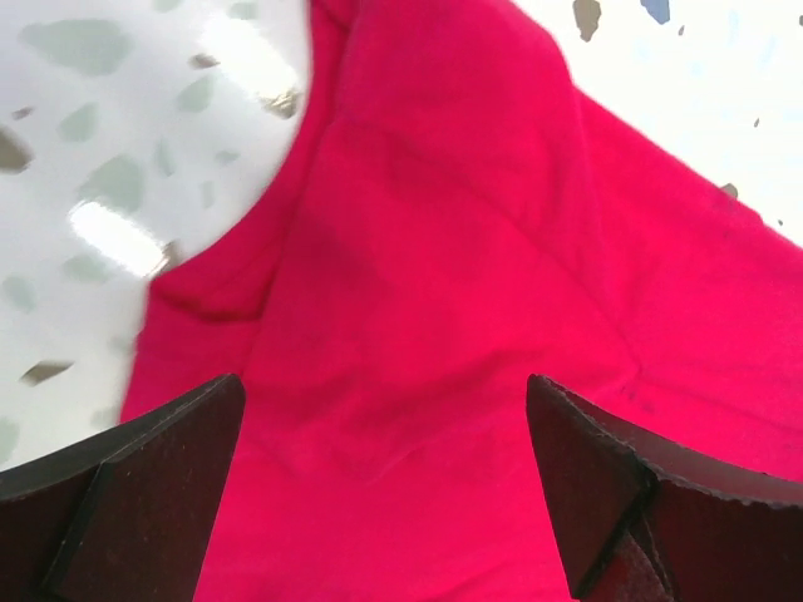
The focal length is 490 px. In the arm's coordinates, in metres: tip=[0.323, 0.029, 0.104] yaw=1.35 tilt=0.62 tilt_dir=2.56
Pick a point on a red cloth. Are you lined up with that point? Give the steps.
Red cloth: at (464, 232)
Going straight down, the gripper lands at: (342, 307)
Offset right in the image ≈ 0.060 m
Offset up in the image ≈ 0.035 m
Image right, in the arm's axes = (cos(yaw), sin(yaw)) = (cos(1.35), sin(1.35)) = (0.219, 0.976)
Image up, in the arm's axes = (-sin(yaw), cos(yaw)) = (-0.976, 0.219)
Move = offset right * image right + offset up * image up = 0.060 * (0.219, 0.976) + 0.035 * (-0.976, 0.219) = (-0.021, 0.066) m
Target = tip + move = (0.323, 0.029) + (-0.021, 0.066) = (0.302, 0.095) m
Length of the move = sqrt((-0.021)^2 + 0.066^2) = 0.069 m
Lined up (within 0.02 m)? 0.069 >= 0.02, so no
